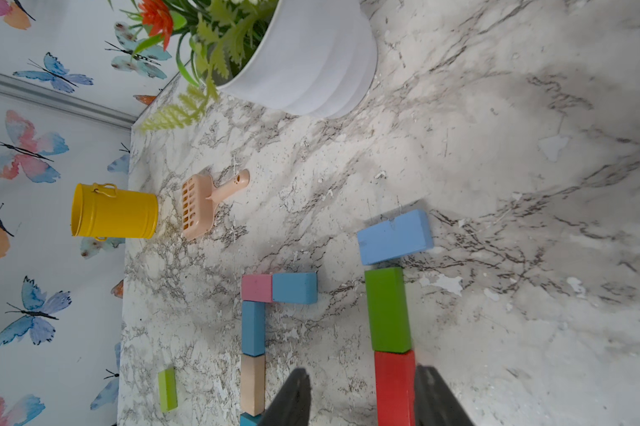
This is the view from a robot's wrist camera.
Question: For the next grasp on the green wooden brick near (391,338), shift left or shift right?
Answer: Right, that's it.

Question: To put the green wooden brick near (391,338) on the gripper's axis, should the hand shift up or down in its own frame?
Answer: Shift down.

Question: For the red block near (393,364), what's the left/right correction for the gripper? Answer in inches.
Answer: Approximately 1.1in right.

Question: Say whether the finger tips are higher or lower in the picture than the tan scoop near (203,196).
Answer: The finger tips are lower in the picture.

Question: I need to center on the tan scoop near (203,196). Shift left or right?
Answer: Hmm, left.

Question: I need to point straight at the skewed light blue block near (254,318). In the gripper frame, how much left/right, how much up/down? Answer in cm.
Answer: Move the gripper 12.1cm left and 15.0cm down.

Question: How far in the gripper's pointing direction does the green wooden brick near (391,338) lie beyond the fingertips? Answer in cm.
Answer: Close to 9.7cm.

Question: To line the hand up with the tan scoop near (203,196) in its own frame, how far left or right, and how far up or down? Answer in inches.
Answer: It's 9.2in left and 2.6in down.

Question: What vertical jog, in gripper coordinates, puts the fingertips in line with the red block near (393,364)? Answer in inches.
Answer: Move the gripper 3.8in down.

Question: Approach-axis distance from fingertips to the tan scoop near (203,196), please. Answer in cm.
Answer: Roughly 33.6cm ahead of the tips.

